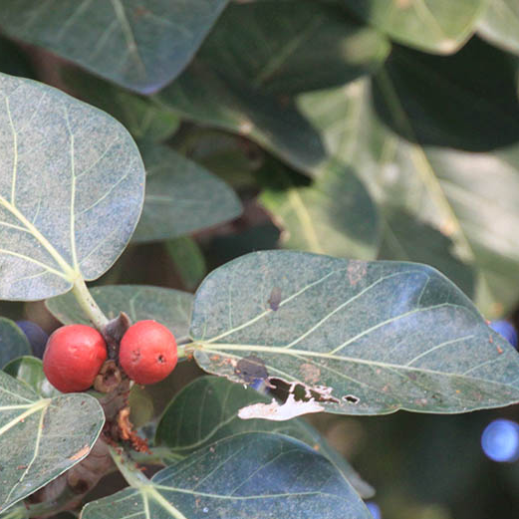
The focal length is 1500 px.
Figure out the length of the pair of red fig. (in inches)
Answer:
1.4
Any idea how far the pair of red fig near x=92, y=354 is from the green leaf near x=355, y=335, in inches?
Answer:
2.8
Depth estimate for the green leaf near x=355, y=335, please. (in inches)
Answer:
15.8
